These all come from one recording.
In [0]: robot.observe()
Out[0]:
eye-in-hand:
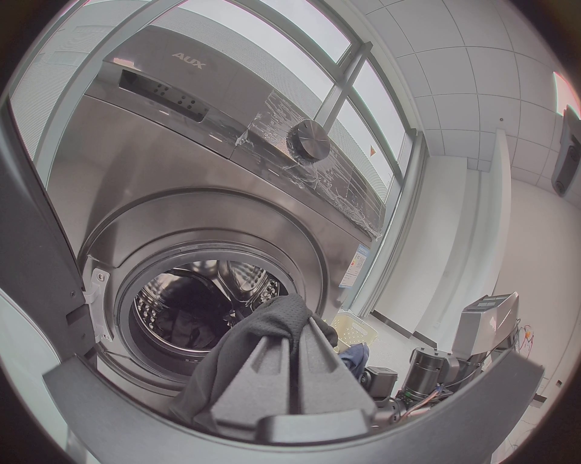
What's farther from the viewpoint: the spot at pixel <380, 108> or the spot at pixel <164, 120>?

spot at pixel <380, 108>

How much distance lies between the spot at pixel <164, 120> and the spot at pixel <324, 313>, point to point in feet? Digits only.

1.4

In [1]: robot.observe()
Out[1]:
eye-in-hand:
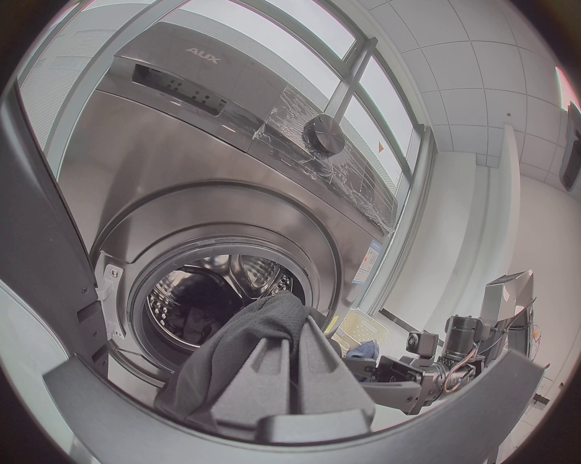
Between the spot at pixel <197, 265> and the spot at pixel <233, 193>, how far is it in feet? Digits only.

1.2

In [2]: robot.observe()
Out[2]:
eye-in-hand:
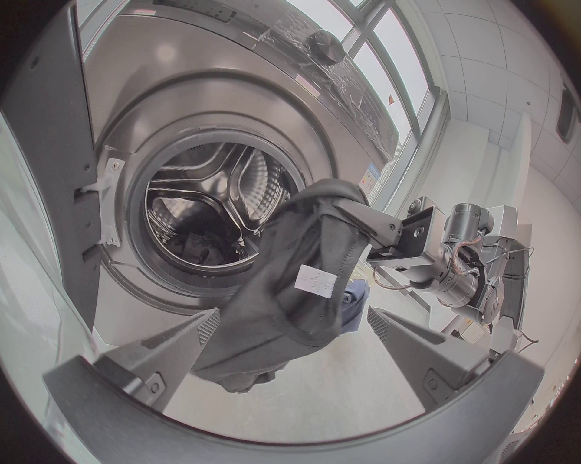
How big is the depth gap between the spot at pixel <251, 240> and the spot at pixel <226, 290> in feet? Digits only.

0.8

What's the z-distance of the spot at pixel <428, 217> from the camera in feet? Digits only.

0.4

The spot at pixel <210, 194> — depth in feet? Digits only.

1.5

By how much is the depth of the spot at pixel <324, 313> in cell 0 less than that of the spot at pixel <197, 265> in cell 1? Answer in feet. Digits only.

0.3

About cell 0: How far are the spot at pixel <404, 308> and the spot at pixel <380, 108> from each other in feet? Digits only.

8.5

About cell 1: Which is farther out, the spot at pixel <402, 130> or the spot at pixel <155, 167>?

spot at pixel <402, 130>

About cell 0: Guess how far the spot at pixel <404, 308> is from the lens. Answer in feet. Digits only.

5.7

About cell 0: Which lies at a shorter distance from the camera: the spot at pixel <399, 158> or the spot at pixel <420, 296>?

spot at pixel <420, 296>

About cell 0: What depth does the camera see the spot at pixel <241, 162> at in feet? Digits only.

0.5

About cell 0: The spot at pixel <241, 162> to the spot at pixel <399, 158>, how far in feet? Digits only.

8.6

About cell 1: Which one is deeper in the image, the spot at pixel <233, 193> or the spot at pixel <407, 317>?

spot at pixel <407, 317>

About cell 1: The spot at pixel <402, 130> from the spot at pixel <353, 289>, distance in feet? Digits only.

7.7

